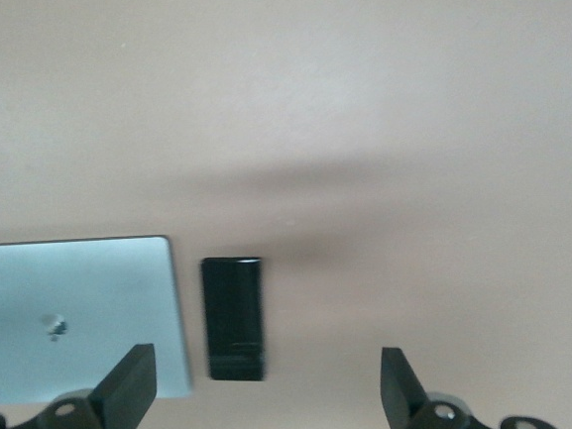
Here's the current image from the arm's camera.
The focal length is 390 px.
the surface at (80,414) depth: 0.106 meters
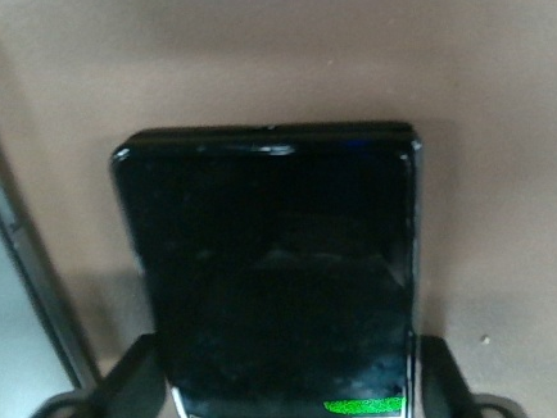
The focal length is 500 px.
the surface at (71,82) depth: 0.118 meters
